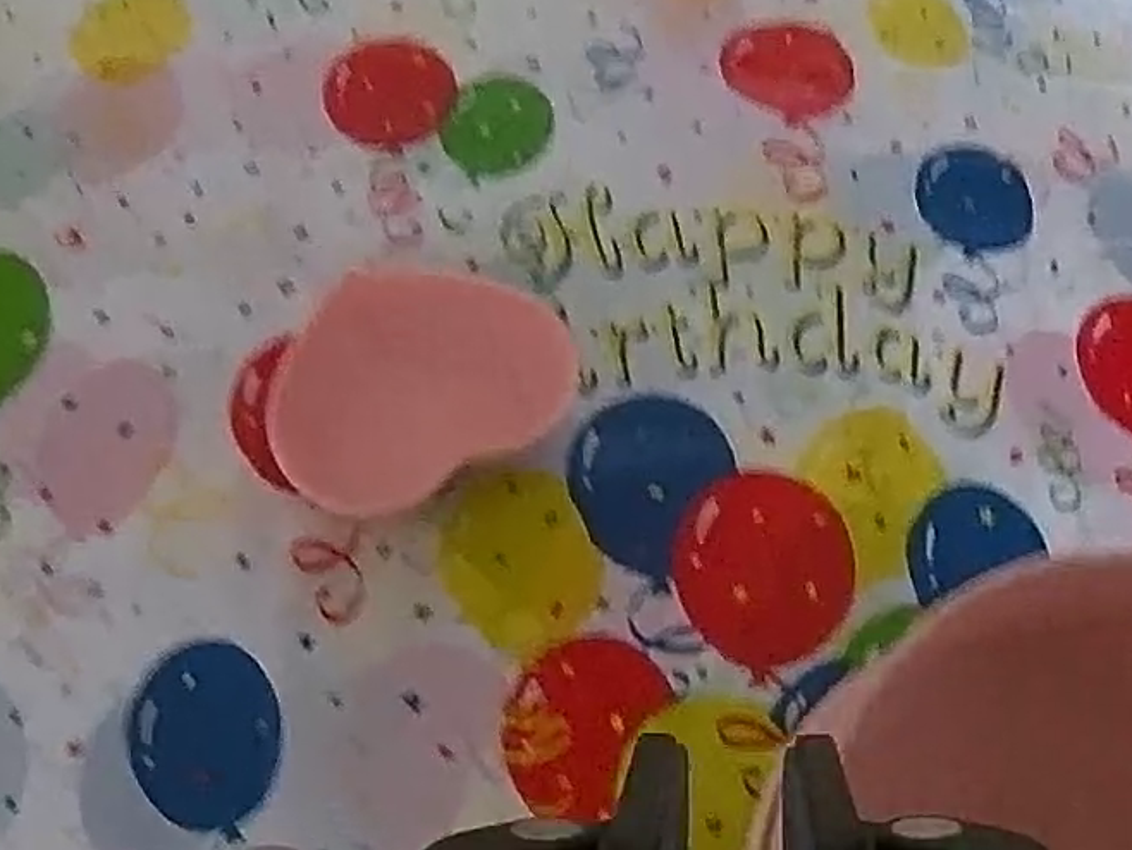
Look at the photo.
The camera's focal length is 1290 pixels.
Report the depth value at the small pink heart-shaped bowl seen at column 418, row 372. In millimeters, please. 308 millimeters
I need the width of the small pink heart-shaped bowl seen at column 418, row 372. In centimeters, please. 7.7 centimeters
